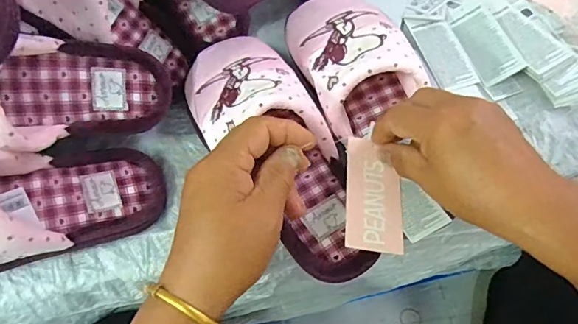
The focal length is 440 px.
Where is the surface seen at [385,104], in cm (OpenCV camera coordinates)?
(8.5, -5.1, 38.8)

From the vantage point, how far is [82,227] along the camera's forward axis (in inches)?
13.37

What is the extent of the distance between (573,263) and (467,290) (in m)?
0.647

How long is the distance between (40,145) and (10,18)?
0.097m

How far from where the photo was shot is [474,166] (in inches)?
10.68

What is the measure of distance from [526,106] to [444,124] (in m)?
0.176

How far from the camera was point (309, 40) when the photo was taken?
394 millimetres

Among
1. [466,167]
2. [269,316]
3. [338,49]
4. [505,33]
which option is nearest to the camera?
[466,167]

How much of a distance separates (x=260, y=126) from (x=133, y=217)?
0.503 feet

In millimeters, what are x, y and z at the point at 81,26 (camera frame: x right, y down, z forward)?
(-169, -111, 359)

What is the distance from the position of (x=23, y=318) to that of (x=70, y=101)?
0.620 feet

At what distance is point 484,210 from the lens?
0.269 m

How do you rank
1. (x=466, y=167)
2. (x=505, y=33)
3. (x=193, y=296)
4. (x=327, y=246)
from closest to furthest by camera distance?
(x=193, y=296) < (x=466, y=167) < (x=327, y=246) < (x=505, y=33)

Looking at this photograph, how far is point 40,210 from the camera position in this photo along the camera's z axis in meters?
0.334

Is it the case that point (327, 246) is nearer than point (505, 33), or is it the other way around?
point (327, 246)

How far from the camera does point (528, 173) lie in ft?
0.879

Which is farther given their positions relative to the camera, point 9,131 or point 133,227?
point 133,227

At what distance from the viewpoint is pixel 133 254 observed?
1.185ft

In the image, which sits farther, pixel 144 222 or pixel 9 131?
pixel 144 222

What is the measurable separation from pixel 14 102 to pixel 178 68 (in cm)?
14.3

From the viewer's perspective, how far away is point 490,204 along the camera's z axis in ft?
0.875

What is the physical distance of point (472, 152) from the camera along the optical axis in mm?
274

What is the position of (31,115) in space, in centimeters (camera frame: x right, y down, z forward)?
(-20.0, -3.6, 34.3)
